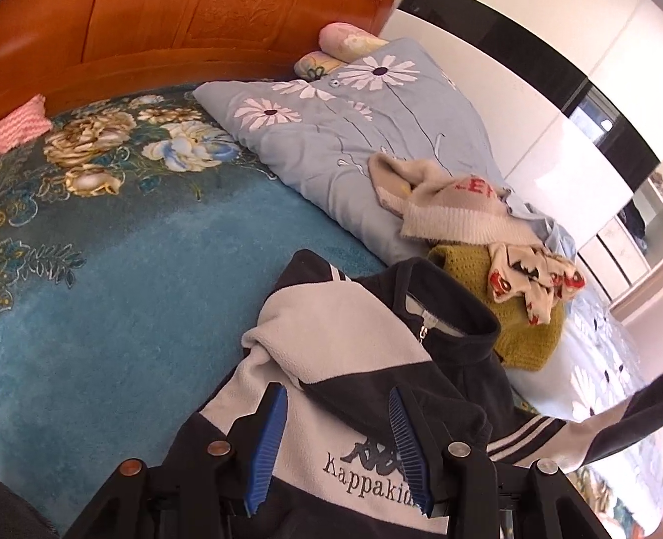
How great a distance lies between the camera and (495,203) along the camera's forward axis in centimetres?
42.9

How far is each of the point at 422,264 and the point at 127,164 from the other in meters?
0.507

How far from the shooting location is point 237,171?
52.0 centimetres

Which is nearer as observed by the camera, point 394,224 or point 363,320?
point 363,320

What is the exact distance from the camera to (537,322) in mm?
393

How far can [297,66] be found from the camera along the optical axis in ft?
3.316

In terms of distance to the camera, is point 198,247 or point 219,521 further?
point 198,247

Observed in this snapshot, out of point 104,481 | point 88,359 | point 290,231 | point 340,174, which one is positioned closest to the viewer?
point 104,481

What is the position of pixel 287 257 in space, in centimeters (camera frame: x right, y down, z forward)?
(-6.3, -1.8, 43.1)

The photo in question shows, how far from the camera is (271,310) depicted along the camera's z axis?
1.004 ft

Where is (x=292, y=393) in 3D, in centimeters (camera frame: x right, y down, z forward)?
(-3.8, 11.9, 27.8)

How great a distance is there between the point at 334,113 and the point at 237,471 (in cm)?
78.8

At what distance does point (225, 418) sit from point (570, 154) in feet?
5.859

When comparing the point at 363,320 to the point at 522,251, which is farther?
the point at 522,251

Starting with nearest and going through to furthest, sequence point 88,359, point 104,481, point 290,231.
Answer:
point 104,481 → point 88,359 → point 290,231

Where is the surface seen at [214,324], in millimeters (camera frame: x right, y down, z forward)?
(-130, 59, 318)

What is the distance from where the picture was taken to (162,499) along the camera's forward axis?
5.5 centimetres

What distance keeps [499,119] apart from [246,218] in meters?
1.501

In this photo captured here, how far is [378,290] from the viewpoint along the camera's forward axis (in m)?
0.393

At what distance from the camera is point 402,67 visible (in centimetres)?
82.3

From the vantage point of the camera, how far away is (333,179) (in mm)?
513

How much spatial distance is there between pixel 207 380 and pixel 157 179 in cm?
34.5

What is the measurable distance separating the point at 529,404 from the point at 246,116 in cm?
76.9
